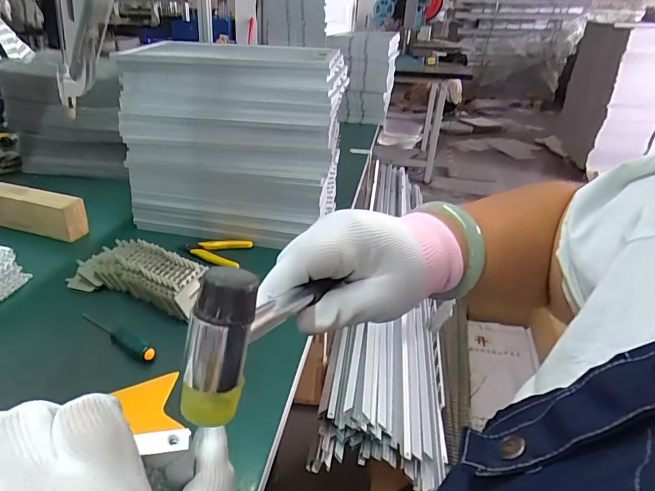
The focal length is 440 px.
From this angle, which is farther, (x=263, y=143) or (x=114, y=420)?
(x=263, y=143)

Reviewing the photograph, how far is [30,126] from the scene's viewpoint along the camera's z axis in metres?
0.965

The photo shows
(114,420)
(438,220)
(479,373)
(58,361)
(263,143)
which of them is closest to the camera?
(114,420)

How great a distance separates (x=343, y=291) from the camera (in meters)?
0.264

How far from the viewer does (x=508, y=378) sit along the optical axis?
0.966m

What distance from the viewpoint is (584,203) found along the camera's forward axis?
32.4cm

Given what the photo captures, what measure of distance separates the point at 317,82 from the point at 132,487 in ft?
1.857

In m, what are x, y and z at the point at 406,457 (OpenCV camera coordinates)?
(0.100, 0.274, 0.581)

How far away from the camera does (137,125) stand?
674mm

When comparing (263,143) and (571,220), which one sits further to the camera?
(263,143)

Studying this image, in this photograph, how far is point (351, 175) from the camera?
1295 mm

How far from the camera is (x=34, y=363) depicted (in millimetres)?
469

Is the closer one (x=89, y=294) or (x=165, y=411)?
(x=165, y=411)

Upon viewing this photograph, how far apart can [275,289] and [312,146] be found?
17.47 inches

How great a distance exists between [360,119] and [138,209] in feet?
3.073

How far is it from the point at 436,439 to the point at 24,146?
3.474ft

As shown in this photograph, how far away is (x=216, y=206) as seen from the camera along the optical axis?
0.723 metres

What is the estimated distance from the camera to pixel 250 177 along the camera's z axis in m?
0.689

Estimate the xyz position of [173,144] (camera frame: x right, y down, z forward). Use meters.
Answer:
(-0.247, -0.161, 0.679)

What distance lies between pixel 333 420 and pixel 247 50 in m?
0.611

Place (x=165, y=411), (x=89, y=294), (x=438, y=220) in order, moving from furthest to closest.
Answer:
(x=89, y=294) → (x=165, y=411) → (x=438, y=220)

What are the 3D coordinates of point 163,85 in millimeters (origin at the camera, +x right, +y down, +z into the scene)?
(-252, -246, 649)

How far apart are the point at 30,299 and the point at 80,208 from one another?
19.1cm
